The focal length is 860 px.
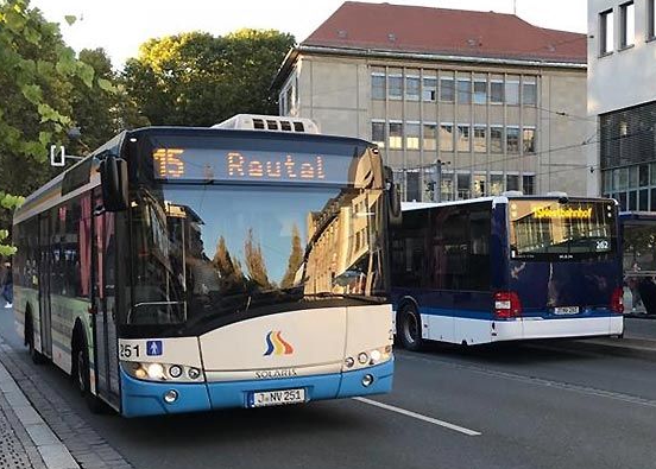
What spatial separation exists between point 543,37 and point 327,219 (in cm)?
6232

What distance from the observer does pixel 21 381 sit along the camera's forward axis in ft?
40.6

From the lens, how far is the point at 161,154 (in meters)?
7.67

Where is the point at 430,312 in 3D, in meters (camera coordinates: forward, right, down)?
(15.96, 1.92, 1.47)

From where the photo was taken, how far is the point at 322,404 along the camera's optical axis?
10.0 metres

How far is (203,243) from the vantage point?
7.63m

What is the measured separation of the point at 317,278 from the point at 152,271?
151 centimetres

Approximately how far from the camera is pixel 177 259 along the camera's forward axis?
7529 millimetres

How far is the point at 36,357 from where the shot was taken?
14.5 meters

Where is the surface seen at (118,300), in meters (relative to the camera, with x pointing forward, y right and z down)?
(7.63, -1.86, 0.59)

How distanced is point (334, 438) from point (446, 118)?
178 ft

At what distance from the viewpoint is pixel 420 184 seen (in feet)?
195

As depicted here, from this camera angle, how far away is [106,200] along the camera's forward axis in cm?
735

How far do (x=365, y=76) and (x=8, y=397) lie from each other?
50.0m

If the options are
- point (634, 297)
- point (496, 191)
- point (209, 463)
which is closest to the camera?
point (209, 463)

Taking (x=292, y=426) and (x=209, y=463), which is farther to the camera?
(x=292, y=426)

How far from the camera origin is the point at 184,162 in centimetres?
774

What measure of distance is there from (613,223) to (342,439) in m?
8.33

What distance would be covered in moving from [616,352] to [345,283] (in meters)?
8.69

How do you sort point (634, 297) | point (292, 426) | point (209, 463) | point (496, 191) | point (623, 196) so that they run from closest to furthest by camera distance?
1. point (209, 463)
2. point (292, 426)
3. point (634, 297)
4. point (623, 196)
5. point (496, 191)

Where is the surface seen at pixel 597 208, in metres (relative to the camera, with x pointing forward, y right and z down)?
(14.40, 4.55, -0.44)

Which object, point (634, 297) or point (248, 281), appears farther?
point (634, 297)

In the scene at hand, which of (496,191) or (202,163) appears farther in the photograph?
(496,191)
